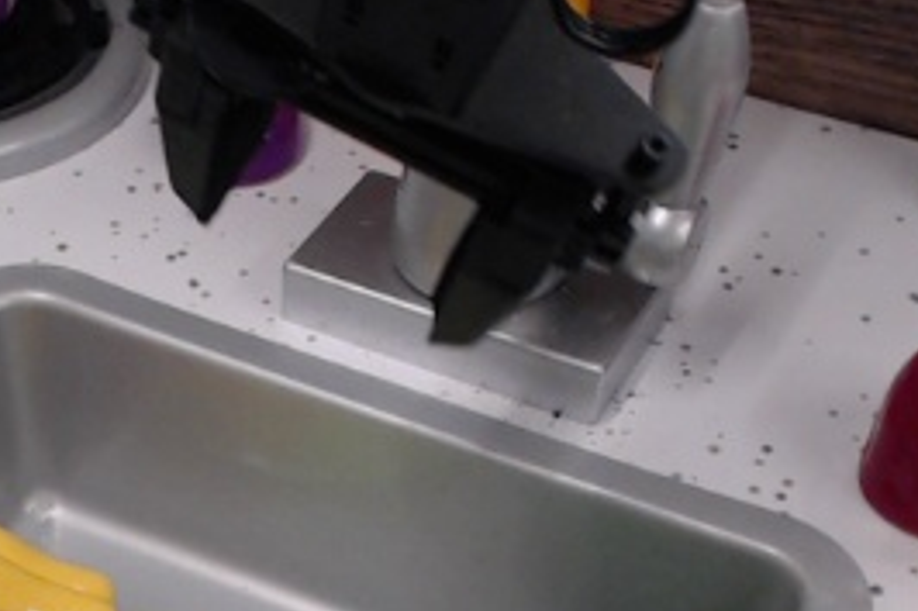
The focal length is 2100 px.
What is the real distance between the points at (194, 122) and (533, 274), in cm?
6.8
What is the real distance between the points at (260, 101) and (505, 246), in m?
0.066
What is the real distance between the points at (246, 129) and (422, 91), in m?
0.065
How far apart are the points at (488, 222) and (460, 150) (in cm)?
1.5
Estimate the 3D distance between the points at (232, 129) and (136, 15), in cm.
2.8
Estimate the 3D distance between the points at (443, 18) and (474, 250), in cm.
5.5
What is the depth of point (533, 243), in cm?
36.7
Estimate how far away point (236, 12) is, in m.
0.370
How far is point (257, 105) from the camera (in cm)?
40.7
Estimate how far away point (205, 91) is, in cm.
37.6
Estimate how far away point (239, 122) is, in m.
0.398
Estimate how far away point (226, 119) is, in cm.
38.2
